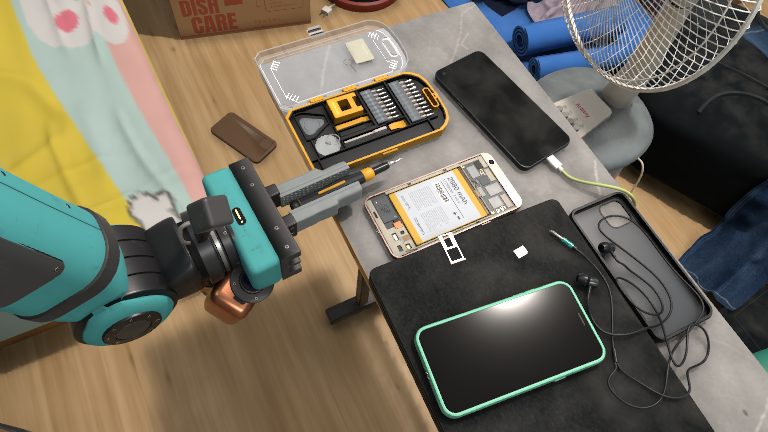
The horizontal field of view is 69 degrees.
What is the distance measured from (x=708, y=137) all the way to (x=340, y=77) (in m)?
0.912

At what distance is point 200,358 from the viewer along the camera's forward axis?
1.098 m

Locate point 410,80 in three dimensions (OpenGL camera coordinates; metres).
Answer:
(0.031, 0.157, -0.651)

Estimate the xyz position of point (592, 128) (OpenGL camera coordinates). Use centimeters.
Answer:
(41.8, 17.6, -112.7)

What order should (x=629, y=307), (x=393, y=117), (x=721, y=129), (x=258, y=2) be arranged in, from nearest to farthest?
(x=629, y=307) < (x=393, y=117) < (x=721, y=129) < (x=258, y=2)

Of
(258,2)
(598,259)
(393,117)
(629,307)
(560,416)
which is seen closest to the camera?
(560,416)

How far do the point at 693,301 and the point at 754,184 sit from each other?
818 mm

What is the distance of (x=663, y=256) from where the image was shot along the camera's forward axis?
22.51 inches

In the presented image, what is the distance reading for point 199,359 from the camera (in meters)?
1.096

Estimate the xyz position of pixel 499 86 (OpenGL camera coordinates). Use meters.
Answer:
(0.136, 0.152, -0.659)

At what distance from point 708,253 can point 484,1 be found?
3.009 ft

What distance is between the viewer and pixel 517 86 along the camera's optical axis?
2.170ft

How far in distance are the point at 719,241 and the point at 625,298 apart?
2.995 feet

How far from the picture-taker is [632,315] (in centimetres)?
51.9

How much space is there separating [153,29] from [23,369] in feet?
2.976

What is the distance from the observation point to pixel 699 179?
4.157 feet

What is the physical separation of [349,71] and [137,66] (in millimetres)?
613

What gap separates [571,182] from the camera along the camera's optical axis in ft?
2.007

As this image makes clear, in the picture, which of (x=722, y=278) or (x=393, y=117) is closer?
(x=393, y=117)

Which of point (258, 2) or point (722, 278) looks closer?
point (722, 278)

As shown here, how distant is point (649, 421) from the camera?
0.473 m

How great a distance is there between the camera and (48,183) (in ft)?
3.069
